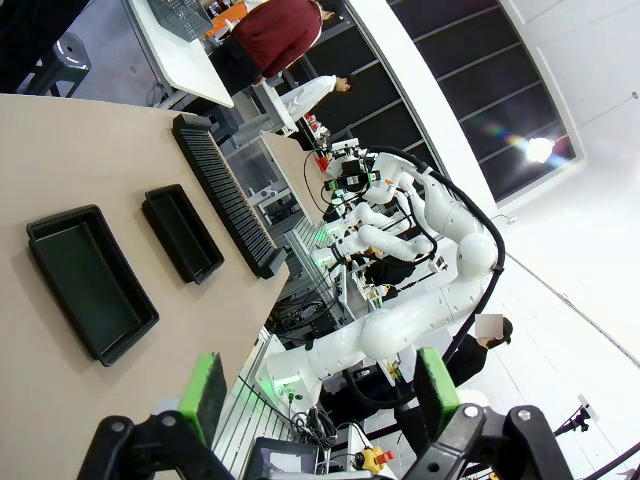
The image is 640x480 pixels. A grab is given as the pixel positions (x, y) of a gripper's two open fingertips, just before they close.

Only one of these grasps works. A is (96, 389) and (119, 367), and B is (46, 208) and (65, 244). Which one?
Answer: B

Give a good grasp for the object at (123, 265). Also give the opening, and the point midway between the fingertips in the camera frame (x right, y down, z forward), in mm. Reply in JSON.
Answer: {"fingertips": [[40, 303], [67, 288]], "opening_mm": 51, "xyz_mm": [-308, 58, 337]}

